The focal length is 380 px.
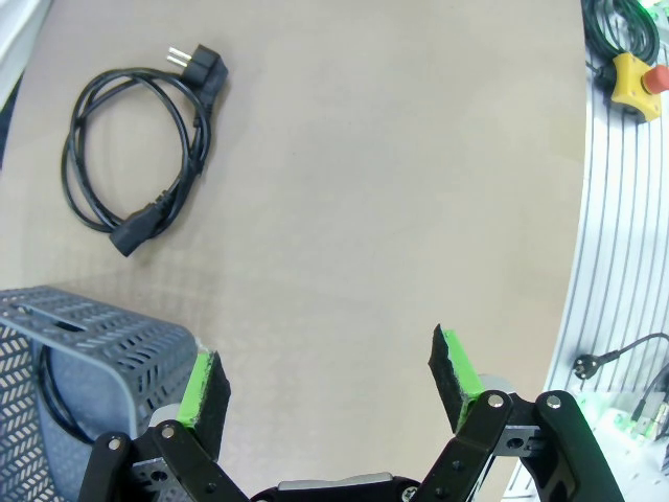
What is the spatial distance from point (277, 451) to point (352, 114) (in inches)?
11.71

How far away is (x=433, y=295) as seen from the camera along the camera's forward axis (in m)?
0.296

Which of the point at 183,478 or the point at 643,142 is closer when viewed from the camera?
the point at 183,478

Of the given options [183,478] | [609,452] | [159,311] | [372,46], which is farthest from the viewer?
[609,452]

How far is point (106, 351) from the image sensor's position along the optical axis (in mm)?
199

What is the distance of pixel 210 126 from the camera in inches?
11.42

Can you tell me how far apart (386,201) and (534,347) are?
0.184m

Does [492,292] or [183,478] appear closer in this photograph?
[183,478]

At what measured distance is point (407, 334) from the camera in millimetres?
299

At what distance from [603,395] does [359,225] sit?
0.462 m

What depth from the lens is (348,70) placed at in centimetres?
28.5

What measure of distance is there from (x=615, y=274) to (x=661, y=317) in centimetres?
13.9

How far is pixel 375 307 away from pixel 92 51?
0.374 m

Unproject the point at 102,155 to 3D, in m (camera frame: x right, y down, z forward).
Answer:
(-0.216, -0.094, 0.295)

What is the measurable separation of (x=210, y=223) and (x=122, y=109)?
0.143 metres

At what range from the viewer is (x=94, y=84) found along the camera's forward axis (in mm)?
266

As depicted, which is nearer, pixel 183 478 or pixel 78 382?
pixel 183 478

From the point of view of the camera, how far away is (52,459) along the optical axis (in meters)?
0.317

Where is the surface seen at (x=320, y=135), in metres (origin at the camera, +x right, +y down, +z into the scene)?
(-0.013, -0.096, 0.289)

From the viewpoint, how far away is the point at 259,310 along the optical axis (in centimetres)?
30.1

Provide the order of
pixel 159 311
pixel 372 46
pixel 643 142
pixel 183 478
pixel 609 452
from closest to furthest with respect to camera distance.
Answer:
pixel 183 478
pixel 372 46
pixel 159 311
pixel 609 452
pixel 643 142

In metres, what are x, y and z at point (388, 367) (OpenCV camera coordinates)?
(0.042, 0.091, 0.301)

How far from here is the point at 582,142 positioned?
28.3cm
